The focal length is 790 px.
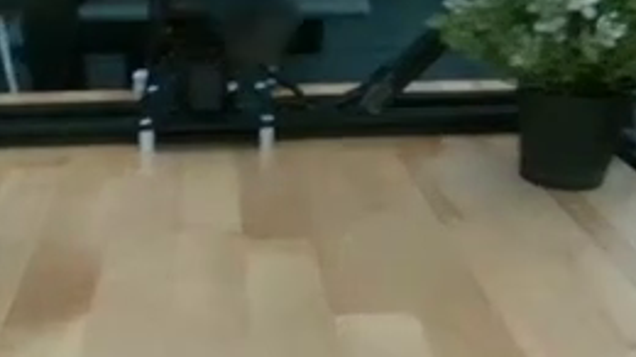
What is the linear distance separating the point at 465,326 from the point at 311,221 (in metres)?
0.163

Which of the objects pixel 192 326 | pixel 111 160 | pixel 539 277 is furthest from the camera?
pixel 111 160

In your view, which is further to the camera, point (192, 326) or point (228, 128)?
point (228, 128)

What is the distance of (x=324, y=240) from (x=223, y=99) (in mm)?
241

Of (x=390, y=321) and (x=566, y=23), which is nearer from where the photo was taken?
(x=390, y=321)

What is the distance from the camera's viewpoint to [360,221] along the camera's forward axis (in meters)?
0.578

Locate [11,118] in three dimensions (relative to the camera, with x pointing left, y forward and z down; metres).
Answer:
(0.295, 0.745, -0.058)

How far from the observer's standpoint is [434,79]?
31.98 inches

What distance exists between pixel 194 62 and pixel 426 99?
22.6 centimetres

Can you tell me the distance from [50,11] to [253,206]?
0.303 m

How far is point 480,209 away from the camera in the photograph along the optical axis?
23.93 inches

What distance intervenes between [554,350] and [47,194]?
395mm

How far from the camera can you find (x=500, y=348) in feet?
1.417

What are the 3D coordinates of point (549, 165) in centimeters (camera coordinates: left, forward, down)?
(-17.7, 64.2, -0.8)

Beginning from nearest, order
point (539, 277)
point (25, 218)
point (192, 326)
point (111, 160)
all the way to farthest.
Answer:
point (192, 326), point (539, 277), point (25, 218), point (111, 160)

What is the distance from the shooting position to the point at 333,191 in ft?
2.073

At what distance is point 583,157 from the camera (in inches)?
24.90

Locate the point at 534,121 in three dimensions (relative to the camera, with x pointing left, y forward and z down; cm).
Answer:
(-16.3, 63.4, -4.1)

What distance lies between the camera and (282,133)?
74.1 cm

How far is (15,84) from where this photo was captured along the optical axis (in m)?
1.012

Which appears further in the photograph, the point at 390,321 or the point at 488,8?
the point at 488,8

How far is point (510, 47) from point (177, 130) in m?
0.297

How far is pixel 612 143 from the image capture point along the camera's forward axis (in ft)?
2.095
